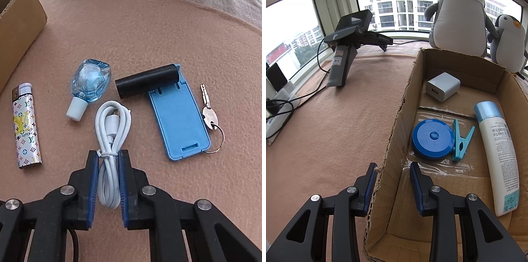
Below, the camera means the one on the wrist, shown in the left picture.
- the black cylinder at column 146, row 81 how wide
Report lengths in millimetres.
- I'd estimate 17mm.
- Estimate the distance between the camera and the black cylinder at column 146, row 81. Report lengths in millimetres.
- Estimated at 139mm.
